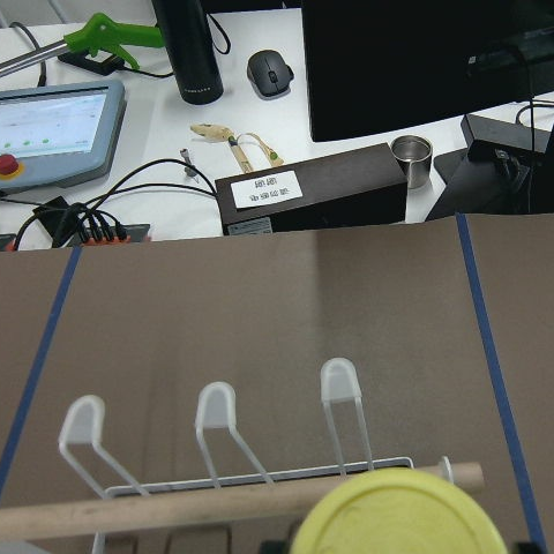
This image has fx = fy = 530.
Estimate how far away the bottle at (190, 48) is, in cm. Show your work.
True size ≈ 6.6 cm
Opposite edges: (169, 54), (211, 43)
Apparent size = √((211 − 169)² + (54 − 43)²) = 43 px
Depth = focal length × true size ÷ apparent size = 530 × 6.6 ÷ 43 = 81.3 cm
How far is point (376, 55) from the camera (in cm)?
52.3
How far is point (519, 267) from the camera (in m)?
0.521
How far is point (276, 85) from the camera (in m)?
0.869
